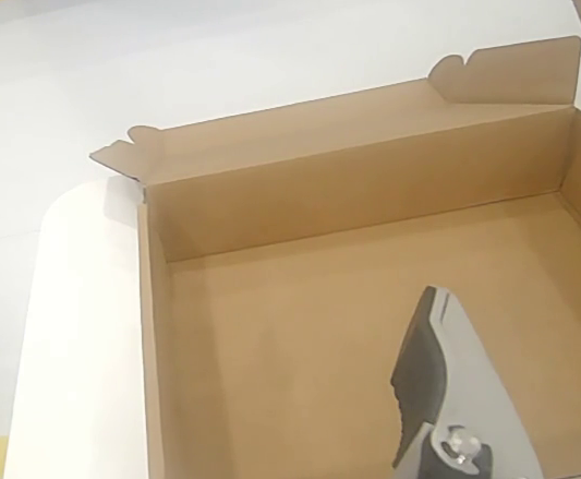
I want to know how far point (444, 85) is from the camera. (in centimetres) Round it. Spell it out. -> Fifty-three centimetres.
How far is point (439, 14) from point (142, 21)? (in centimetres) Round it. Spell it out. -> One hundred twenty-one centimetres.
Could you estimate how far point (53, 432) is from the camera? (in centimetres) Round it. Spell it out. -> Thirty-two centimetres.
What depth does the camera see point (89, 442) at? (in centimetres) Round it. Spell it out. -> Thirty-one centimetres.
